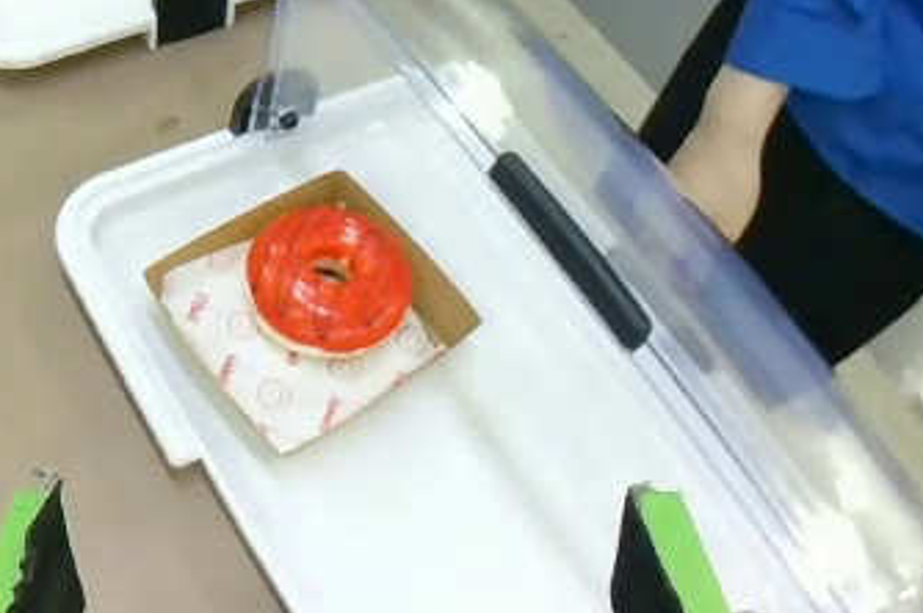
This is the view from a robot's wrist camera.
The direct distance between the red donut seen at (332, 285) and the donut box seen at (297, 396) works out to 0.06 meters.
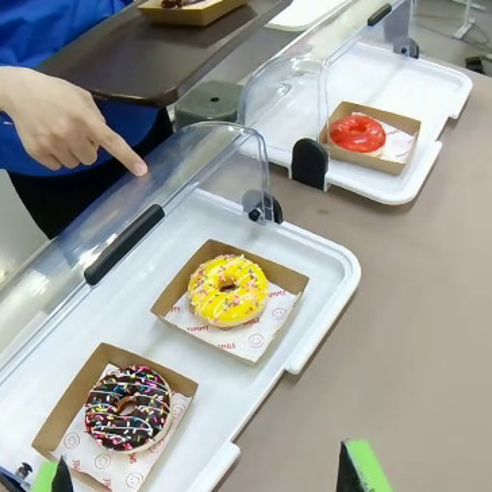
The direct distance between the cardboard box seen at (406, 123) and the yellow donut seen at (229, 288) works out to 0.43 meters.
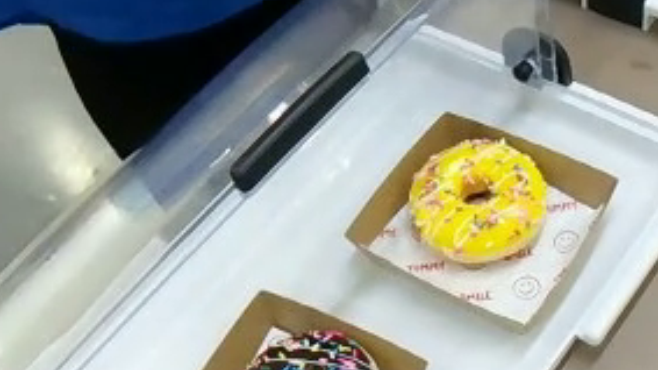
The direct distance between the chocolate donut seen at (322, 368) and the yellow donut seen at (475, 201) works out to 0.16 meters.
